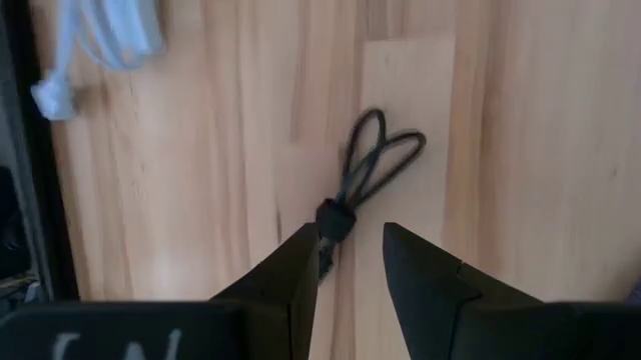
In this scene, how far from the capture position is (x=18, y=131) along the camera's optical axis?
0.234 metres

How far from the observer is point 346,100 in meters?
0.168

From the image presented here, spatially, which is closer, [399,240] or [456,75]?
[399,240]

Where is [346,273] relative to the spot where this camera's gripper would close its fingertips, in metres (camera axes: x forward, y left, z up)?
(0.076, -0.003, -0.033)

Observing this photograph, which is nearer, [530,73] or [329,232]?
[530,73]

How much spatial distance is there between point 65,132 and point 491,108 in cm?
29.8

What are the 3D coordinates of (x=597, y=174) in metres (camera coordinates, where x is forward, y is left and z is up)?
(0.134, -0.115, 0.003)

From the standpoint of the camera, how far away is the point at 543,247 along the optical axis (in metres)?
0.146

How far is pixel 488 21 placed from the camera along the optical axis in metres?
0.139

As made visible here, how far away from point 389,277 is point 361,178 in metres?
0.074

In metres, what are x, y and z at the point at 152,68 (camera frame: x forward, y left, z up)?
(0.210, 0.111, 0.075)

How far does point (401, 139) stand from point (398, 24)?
54 millimetres

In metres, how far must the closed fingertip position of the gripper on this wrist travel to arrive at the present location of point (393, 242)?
0.020

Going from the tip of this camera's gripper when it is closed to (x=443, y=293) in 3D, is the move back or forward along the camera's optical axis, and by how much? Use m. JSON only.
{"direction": "back", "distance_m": 0.045}

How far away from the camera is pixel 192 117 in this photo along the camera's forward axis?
0.675 ft

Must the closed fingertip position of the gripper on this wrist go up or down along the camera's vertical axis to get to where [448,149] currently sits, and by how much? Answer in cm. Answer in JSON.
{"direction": "up", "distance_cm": 3.5}

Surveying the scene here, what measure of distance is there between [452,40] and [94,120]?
247 millimetres

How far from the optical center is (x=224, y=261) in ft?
0.712

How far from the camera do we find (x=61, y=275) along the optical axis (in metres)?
0.264

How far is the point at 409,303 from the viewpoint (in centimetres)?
8.2

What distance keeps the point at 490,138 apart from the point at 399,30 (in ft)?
0.216

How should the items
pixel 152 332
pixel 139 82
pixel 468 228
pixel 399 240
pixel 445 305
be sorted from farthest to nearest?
pixel 139 82, pixel 468 228, pixel 399 240, pixel 445 305, pixel 152 332

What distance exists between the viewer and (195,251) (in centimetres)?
22.5

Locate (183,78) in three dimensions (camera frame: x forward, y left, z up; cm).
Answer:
(20.3, 8.8, 6.6)

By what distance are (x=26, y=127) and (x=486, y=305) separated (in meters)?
0.310

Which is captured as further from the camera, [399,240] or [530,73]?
[530,73]

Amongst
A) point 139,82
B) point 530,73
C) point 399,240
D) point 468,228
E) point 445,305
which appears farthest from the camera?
point 139,82
